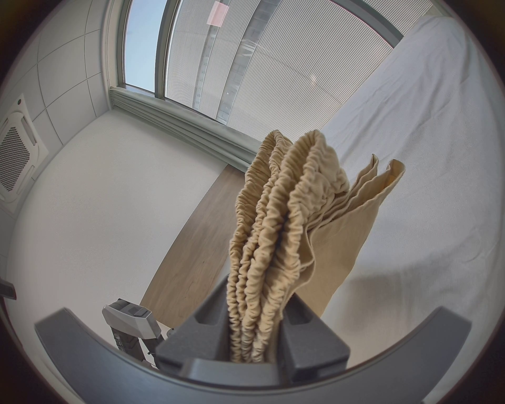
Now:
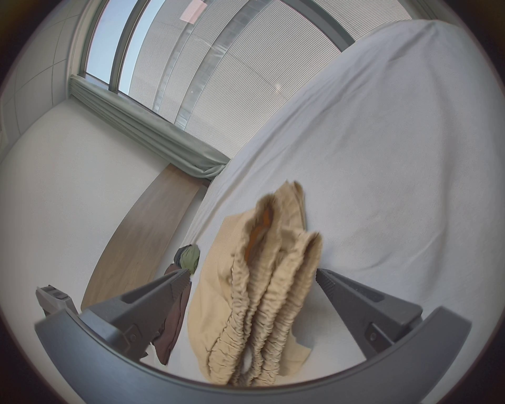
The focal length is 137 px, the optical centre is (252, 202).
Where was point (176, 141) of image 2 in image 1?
[234, 142]
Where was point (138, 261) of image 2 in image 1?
[204, 260]
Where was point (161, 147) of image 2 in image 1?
[219, 149]
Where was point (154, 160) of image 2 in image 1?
[211, 162]
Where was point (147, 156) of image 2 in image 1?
[204, 159]
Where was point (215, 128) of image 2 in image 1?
[272, 128]
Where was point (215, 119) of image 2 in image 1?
[272, 118]
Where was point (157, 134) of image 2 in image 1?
[214, 137]
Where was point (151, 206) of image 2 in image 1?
[214, 206]
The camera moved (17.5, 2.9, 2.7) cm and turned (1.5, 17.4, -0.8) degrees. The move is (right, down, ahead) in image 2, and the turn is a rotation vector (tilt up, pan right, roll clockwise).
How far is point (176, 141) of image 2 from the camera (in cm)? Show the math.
In image 1: (234, 142)
Lens distortion: too large to triangulate
Estimated depth ≈ 105.0 cm
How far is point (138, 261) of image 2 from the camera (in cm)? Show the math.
In image 1: (204, 260)
Lens distortion: too large to triangulate
Estimated depth ≈ 70.8 cm
